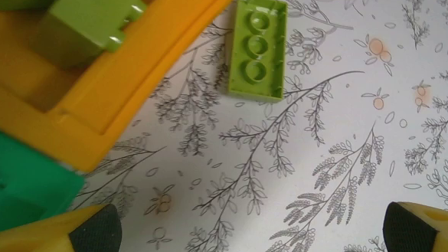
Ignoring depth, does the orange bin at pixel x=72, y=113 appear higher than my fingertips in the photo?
yes
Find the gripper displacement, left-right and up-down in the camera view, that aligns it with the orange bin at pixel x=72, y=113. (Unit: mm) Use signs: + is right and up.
-65, 23
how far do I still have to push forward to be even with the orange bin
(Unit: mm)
26
